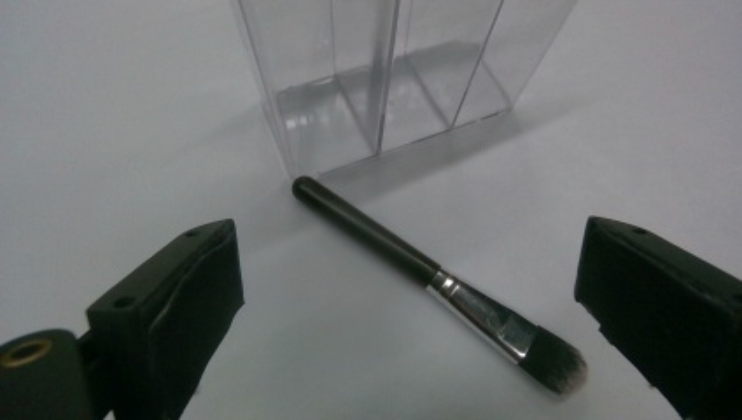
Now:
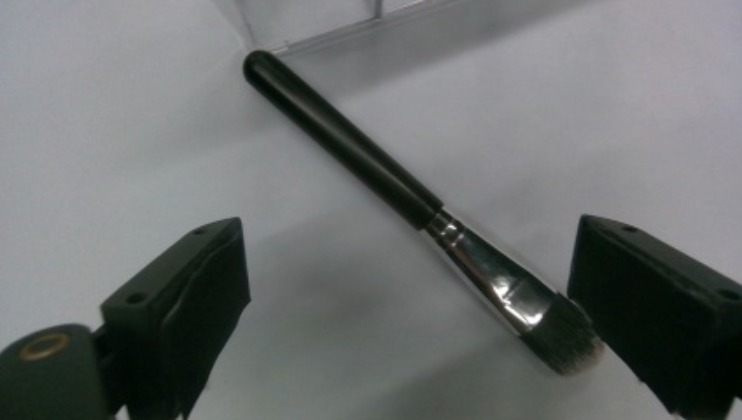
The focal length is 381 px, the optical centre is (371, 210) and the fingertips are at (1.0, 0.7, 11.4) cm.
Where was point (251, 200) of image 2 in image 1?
[292, 278]
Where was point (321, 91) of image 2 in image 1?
[347, 200]
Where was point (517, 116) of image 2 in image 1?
[480, 207]
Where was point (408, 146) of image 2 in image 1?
[409, 232]
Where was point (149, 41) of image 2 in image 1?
[222, 178]
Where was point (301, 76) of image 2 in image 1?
[332, 190]
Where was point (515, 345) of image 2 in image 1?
[515, 373]
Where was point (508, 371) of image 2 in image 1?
[510, 397]
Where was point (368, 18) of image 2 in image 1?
[371, 155]
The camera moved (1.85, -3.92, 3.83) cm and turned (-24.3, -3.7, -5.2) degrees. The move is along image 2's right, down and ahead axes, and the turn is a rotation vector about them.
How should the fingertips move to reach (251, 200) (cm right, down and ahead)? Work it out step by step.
Match in image 1: (292, 278)
Lens distortion: small
With the camera's turn undone = (292, 278) rotated by (24.3, 3.7, 5.2) degrees = (318, 108)
Parallax in y = 108 - 200 = -92 px
Pixels from centre = 108 - 210 = -102 px
Depth = (focal length · move down - pixels from centre · move ahead) / parallax = (381 · (-3.92) - (-102) · 3.83) / (-92) = (-1493.52 - (-390.66)) / (-92) = -1102.86 / (-92) = 12.0 cm
Right of the camera = (x - centre x) · depth / focal length = (251 - 371) · 12.0 / 381 = -3.8 cm
Down from the camera = (y - centre y) · depth / focal length = (200 - 210) · 12.0 / 381 = -0.3 cm
Offset = (right, down, depth) - fingertips = (-3.8, -0.3, 12.0) - (1.0, 0.7, 11.4) = (-4.8, -1.0, 0.6) cm
If I closed now, would that point be between the fingertips? maybe
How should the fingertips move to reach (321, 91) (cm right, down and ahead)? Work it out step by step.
Match in image 1: (347, 200)
Lens distortion: small
With the camera's turn undone = (347, 200) rotated by (24.3, 3.7, 5.2) degrees = (380, 25)
Parallax in y = 25 - 91 = -66 px
Pixels from centre = 25 - 210 = -185 px
Depth = (focal length · move down - pixels from centre · move ahead) / parallax = (381 · (-3.92) - (-185) · 3.83) / (-66) = (-1493.52 - (-708.55)) / (-66) = -784.97 / (-66) = 11.9 cm
Right of the camera = (x - centre x) · depth / focal length = (321 - 371) · 11.9 / 381 = -1.6 cm
Down from the camera = (y - centre y) · depth / focal length = (91 - 210) · 11.9 / 381 = -3.7 cm
Offset = (right, down, depth) - fingertips = (-1.6, -3.7, 11.9) - (1.0, 0.7, 11.4) = (-2.6, -4.4, 0.5) cm
If I closed now, would that point be between the fingertips? no
